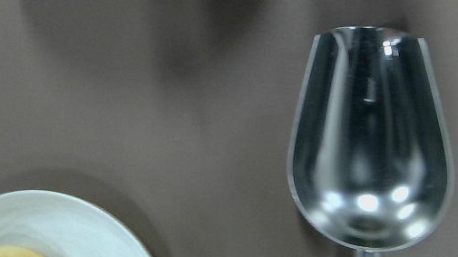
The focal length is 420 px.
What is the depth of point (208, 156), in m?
0.311
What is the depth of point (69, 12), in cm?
32.3
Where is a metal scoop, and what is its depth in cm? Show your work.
Location: (370, 144)
Endpoints: (288, 179), (453, 179)
Apparent size = 453 - 288 = 165 px
Actual size ≈ 10.0 cm
Depth = focal length * actual size / apparent size = 420 * 10.0 / 165 = 25.5 cm
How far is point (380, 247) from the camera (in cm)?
24.8
